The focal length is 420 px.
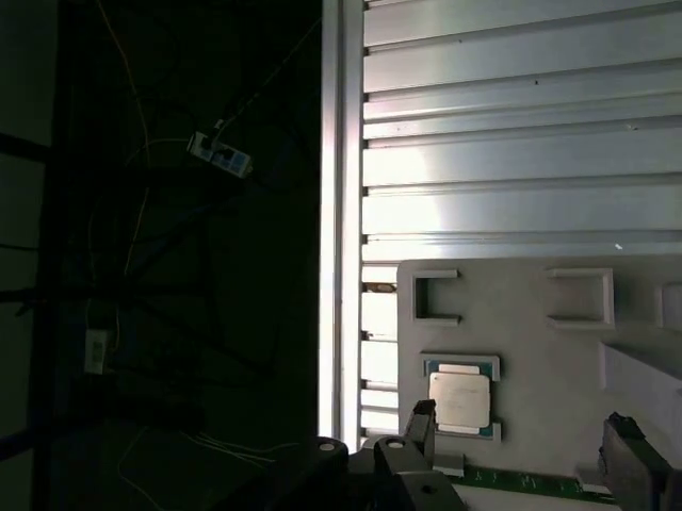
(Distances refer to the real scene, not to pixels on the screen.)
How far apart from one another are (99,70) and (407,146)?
1.694 m

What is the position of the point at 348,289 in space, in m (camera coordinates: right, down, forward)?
(0.008, 0.021, 0.346)

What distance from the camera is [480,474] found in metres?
0.304

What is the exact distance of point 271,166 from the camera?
1.306m

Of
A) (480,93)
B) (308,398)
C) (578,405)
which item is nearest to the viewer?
(578,405)

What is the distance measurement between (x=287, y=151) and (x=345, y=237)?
100.5 centimetres

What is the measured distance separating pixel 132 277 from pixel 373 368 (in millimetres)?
1371

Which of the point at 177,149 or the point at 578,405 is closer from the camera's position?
the point at 578,405

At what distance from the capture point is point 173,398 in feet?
4.592

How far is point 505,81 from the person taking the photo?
31.2cm

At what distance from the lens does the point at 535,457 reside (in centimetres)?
29.6

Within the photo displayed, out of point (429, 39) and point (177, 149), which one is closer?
point (429, 39)

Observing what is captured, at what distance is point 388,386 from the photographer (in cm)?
33.8

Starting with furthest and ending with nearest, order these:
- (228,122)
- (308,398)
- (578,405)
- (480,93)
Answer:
(228,122) → (308,398) → (480,93) → (578,405)

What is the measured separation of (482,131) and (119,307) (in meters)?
1.500

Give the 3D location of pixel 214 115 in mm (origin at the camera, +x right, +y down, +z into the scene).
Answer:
(-407, -487, 1381)

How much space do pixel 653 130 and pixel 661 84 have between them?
0.097 feet

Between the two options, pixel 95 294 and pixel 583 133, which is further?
pixel 95 294

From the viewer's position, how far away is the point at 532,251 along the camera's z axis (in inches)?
12.11

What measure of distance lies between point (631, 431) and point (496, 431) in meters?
0.186

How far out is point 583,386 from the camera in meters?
0.287

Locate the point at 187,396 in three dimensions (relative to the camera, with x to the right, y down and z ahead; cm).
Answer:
(-49.9, 43.7, 138.1)

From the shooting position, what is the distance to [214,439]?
4.384 feet
